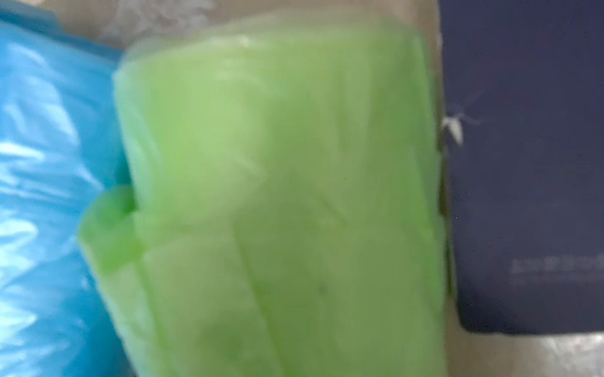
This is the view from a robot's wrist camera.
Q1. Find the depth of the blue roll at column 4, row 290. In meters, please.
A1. About 0.090 m.

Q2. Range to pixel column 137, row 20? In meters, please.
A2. About 0.116 m.

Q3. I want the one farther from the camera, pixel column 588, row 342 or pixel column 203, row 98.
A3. Pixel column 588, row 342.

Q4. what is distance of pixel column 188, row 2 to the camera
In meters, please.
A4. About 0.111 m.

